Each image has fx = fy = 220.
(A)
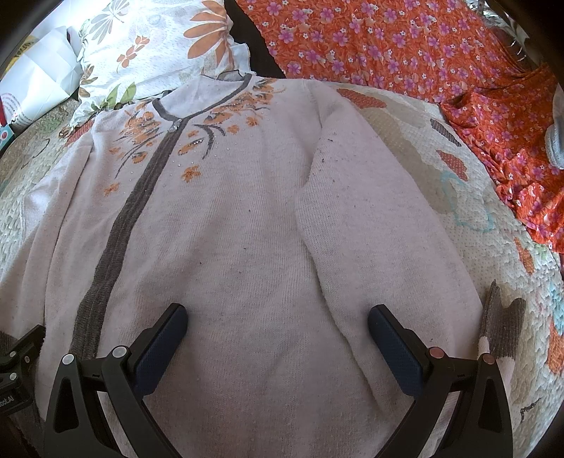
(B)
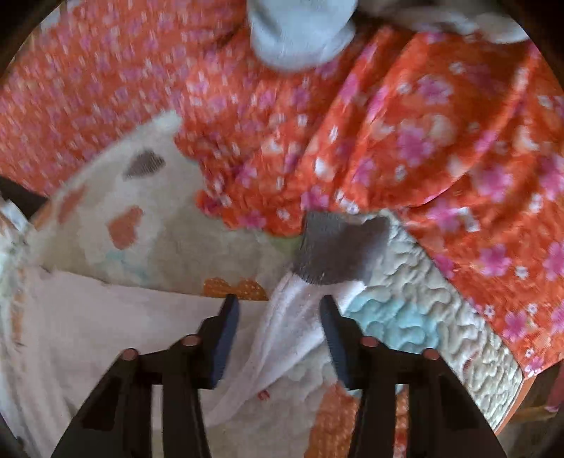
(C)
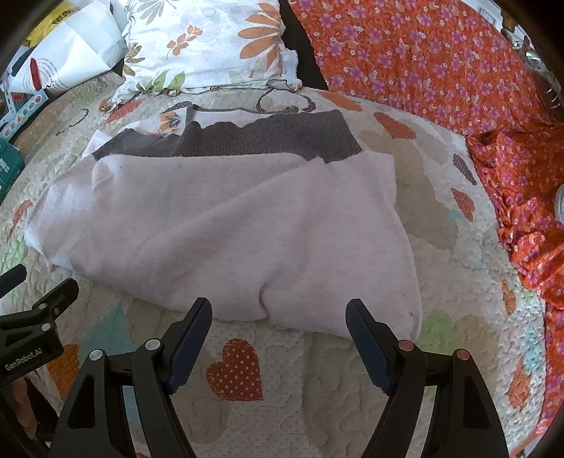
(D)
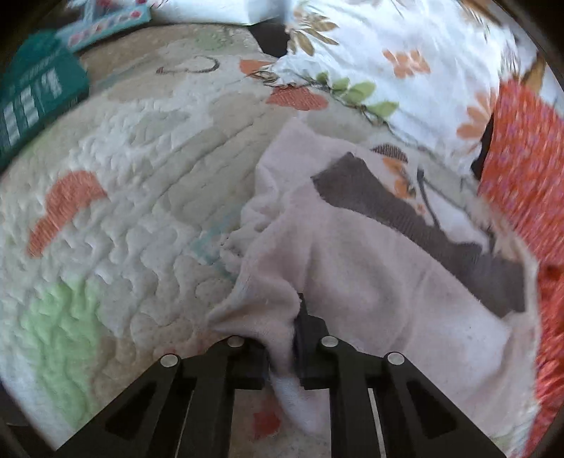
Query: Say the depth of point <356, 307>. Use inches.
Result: 4.3in
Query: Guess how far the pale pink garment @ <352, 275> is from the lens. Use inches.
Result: 4.6in
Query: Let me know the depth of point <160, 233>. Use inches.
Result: 5.1in
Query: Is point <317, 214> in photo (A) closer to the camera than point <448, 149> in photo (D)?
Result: yep
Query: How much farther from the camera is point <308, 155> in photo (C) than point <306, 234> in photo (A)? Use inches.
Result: 3.5in
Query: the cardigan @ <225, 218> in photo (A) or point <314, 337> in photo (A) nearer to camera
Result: point <314, 337> in photo (A)
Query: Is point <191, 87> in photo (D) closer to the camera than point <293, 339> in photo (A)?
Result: nope
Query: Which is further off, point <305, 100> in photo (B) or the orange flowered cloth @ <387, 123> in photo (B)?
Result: point <305, 100> in photo (B)
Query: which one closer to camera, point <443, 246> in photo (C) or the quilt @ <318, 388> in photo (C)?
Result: the quilt @ <318, 388> in photo (C)
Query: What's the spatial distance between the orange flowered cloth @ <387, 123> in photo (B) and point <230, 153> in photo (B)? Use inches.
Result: 7.3in
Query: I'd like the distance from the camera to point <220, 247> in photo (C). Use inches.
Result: 5.7in
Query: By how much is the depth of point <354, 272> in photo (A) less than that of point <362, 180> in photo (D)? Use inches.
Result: 2.7in
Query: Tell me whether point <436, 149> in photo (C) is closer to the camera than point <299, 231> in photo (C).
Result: nope
